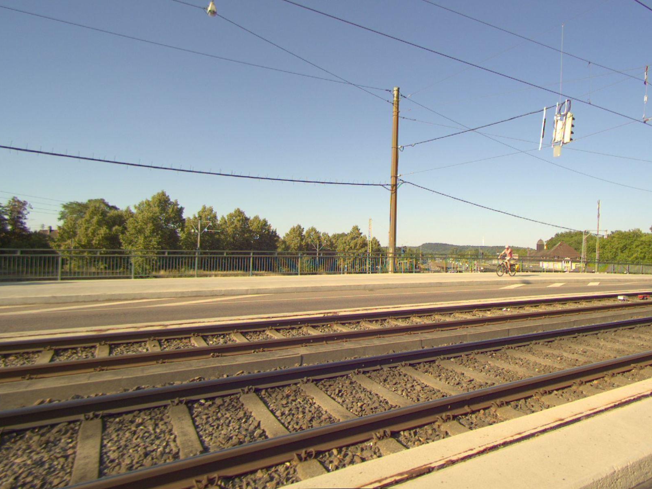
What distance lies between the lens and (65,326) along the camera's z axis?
28.8 ft

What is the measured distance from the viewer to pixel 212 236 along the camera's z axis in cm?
6865

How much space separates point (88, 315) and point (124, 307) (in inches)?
57.2

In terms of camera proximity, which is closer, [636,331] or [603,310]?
[636,331]

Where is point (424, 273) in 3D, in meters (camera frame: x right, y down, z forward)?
(5.61, 1.58, 22.41)

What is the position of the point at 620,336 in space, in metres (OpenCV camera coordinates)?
(5.24, 1.57, 6.79)

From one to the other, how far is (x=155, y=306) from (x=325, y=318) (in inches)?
237

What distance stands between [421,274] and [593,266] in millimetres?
22262

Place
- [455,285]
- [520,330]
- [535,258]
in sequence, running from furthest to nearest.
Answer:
[535,258], [455,285], [520,330]

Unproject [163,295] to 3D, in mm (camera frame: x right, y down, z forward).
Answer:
(-5577, 1698, 14227)

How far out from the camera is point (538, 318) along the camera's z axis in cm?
770

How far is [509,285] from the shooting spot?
18243 millimetres

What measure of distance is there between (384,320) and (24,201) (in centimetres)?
8594

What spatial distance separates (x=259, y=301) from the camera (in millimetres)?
12701

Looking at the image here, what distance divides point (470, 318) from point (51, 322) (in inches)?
352

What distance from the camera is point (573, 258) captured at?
32991 mm

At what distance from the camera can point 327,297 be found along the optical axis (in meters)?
13.7

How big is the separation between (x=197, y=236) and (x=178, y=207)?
6.67 meters

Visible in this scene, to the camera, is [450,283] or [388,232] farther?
[388,232]

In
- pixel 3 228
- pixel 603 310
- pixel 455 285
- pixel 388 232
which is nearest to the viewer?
pixel 603 310

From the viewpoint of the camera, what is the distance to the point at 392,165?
24.9m

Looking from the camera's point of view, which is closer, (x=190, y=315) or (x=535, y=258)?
(x=190, y=315)

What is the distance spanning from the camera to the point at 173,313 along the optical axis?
34.3 feet
